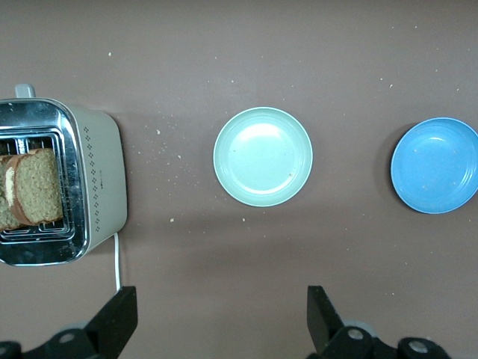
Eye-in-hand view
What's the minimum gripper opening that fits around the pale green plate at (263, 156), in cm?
20.1 cm
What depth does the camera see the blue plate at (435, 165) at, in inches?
24.0 in
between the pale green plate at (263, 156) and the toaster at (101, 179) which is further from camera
the pale green plate
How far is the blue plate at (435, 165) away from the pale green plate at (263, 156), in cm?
36.8 cm
